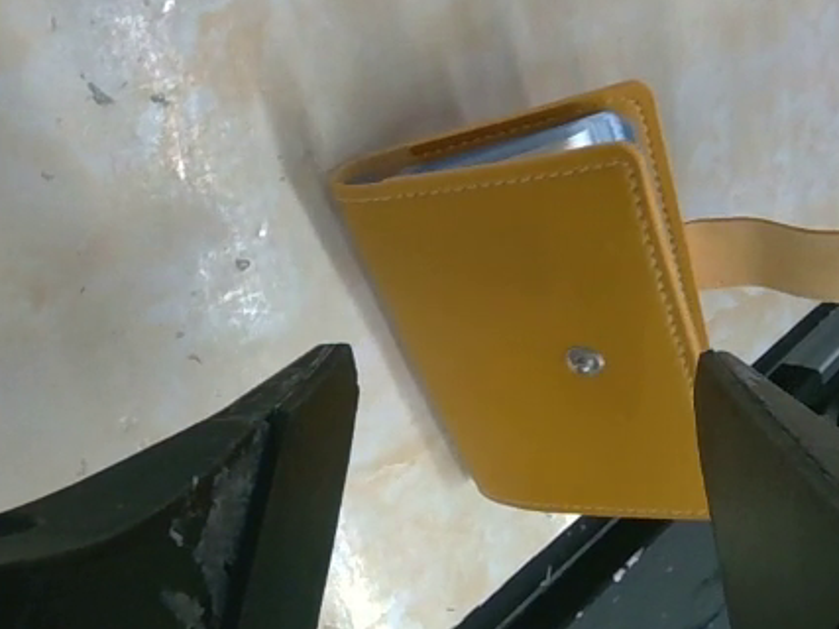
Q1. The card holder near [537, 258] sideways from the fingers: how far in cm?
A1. Right 0.4 centimetres.

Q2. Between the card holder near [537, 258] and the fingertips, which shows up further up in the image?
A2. The card holder near [537, 258].

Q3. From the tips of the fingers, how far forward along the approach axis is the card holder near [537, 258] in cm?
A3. About 3.6 centimetres.

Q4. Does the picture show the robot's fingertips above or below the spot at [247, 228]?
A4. Below.

